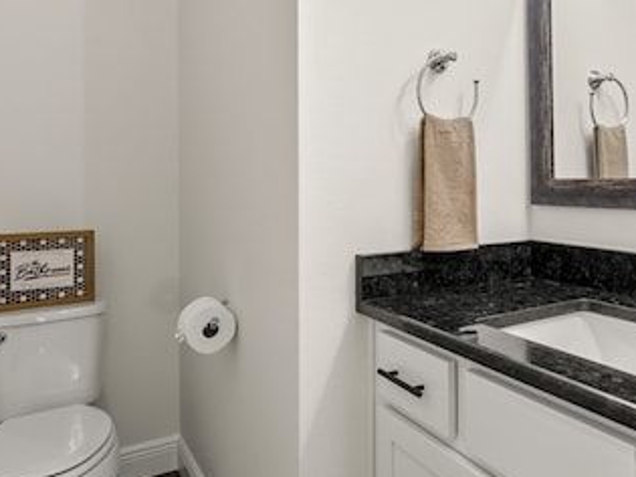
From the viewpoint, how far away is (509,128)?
153 centimetres

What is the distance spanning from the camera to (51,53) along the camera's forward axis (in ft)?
7.27

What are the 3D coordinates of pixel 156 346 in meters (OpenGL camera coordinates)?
(-0.62, -0.42, -2.46)

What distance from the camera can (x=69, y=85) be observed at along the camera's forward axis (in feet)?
7.38

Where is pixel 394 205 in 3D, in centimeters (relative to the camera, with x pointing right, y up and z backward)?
(19, 8, -137)

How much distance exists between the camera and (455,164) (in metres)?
1.36

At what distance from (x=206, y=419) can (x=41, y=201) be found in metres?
0.99

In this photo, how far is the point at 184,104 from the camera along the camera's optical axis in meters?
2.30

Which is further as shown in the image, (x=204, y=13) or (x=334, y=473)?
(x=204, y=13)

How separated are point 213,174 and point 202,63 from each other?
413 millimetres

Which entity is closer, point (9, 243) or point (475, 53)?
point (475, 53)

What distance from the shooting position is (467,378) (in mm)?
1004

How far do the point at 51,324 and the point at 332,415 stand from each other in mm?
1206

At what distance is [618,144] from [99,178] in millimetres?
1862

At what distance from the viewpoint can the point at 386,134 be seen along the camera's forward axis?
1353 millimetres

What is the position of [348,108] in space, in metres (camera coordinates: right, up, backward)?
(0.08, 0.30, -1.30)

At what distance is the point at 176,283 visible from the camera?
2461 mm

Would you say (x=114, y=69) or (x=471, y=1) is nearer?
(x=471, y=1)

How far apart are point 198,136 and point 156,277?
0.65m

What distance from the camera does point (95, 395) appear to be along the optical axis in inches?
87.2

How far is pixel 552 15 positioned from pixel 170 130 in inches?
61.7
